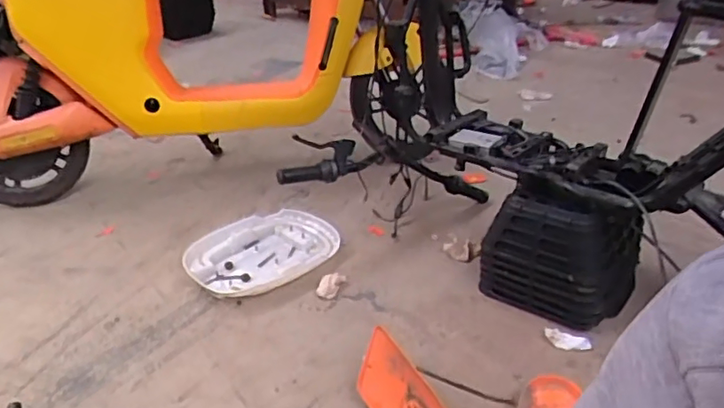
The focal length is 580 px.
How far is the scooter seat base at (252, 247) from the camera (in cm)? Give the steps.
Endpoints: (193, 280), (332, 225)
Real size ≈ 37.0 cm
Size in the image = √((332 − 193)² + (280 − 225)²) = 149 px
Depth = focal length × real size / size in the image = 580 × 37.0 / 149 = 144.0 cm
